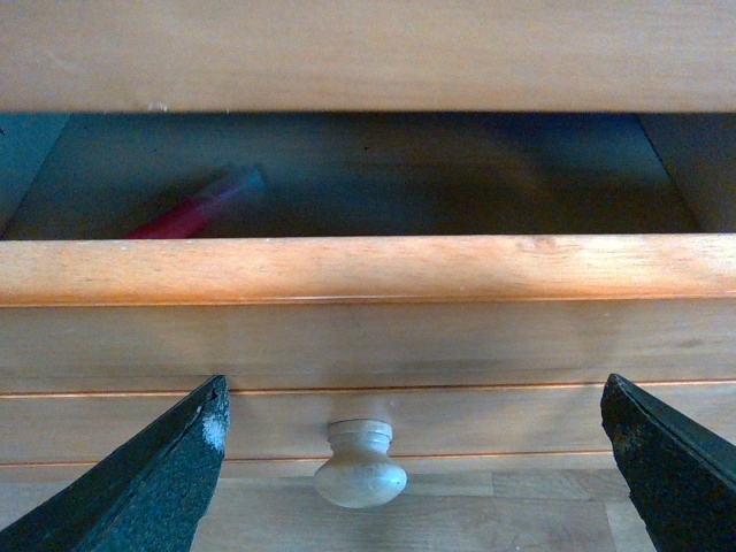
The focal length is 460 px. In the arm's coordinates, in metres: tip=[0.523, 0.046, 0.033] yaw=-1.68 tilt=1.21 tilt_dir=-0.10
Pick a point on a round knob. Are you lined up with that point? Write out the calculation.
Round knob: pixel (359, 477)
Going straight down, the gripper lands at: (404, 384)
Error right in the image ≈ -0.011 m
Error up in the image ≈ -0.013 m
Image right, in the arm's axes = (cos(yaw), sin(yaw)) = (cos(-1.68), sin(-1.68)) = (-0.109, -0.994)
Image up, in the arm's axes = (-sin(yaw), cos(yaw)) = (0.994, -0.109)
Move = error right × image right + error up × image up = -0.011 × (-0.109, -0.994) + (-0.013) × (0.994, -0.109) = (-0.012, 0.012) m
Goal = tip + move = (0.523, 0.046) + (-0.012, 0.012) = (0.511, 0.058) m
Distance to move = √((-0.012)² + 0.012²) = 0.017 m
Lined up (within 0.02 m)? 0.017 < 0.02, so yes
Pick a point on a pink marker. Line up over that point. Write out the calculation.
Pink marker: pixel (167, 229)
Going straight down, the gripper lands at: (404, 384)
Error right in the image ≈ -0.102 m
Error up in the image ≈ 0.103 m
Image right, in the arm's axes = (cos(yaw), sin(yaw)) = (cos(-1.68), sin(-1.68)) = (-0.109, -0.994)
Image up, in the arm's axes = (-sin(yaw), cos(yaw)) = (0.994, -0.109)
Move = error right × image right + error up × image up = -0.102 × (-0.109, -0.994) + 0.103 × (0.994, -0.109) = (0.113, 0.090) m
Goal = tip + move = (0.523, 0.046) + (0.113, 0.090) = (0.636, 0.136) m
Distance to move = √(0.113² + 0.090²) = 0.144 m
Lined up before the move (within 0.02 m)? 0.144 ≥ 0.02, so no
